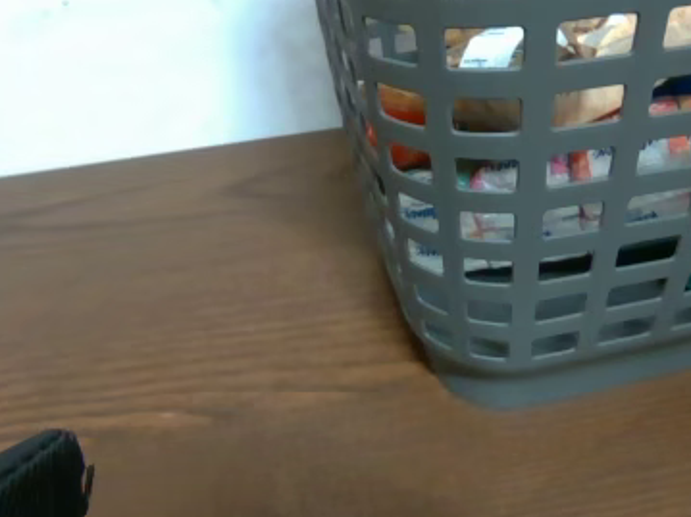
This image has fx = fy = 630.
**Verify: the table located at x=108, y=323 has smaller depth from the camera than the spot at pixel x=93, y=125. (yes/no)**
yes

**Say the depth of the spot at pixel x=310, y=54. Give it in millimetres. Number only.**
583

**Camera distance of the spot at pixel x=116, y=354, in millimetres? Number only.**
379

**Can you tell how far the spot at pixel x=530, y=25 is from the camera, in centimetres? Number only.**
17.4

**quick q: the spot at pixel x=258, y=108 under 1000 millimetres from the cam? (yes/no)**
yes

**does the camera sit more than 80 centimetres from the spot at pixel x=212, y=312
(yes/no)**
no

